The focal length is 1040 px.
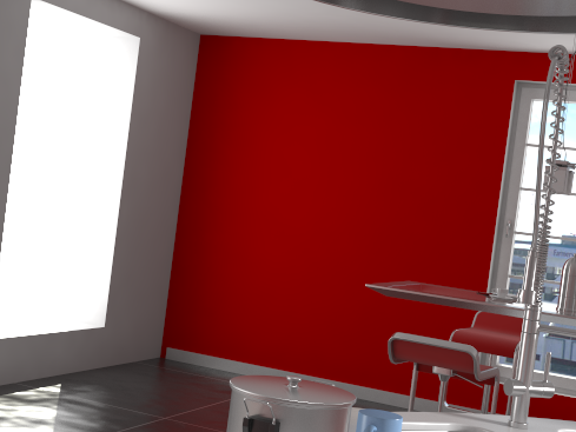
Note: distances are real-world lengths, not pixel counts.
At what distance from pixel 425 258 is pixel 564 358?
116 centimetres

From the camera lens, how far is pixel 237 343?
26.5ft

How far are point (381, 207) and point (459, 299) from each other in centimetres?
263

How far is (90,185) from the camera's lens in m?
7.57

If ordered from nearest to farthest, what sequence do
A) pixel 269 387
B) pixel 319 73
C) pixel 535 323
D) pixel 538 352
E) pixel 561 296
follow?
pixel 269 387 → pixel 535 323 → pixel 561 296 → pixel 538 352 → pixel 319 73

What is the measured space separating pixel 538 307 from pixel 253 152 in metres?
5.62

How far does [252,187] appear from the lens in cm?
807

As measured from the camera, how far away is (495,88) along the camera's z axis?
24.3ft

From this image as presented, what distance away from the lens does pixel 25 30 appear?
6.24m

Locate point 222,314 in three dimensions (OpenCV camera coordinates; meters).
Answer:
(-0.52, 0.77, 8.14)

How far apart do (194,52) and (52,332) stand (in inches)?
103

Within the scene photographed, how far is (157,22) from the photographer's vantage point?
301 inches

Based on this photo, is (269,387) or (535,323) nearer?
(269,387)

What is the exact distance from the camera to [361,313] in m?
7.71

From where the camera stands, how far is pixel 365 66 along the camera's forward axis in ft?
25.5

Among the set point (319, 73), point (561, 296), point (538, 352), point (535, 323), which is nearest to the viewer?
point (535, 323)

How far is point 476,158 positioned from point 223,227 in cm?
203

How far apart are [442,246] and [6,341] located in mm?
3097

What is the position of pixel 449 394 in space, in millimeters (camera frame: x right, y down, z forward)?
(1136, 1265, 7441)

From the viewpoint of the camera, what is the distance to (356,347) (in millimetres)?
7712

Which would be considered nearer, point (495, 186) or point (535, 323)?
point (535, 323)

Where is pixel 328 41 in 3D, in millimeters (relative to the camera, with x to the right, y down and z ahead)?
(298, -1309, 7883)

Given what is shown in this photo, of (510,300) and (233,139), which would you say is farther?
(233,139)
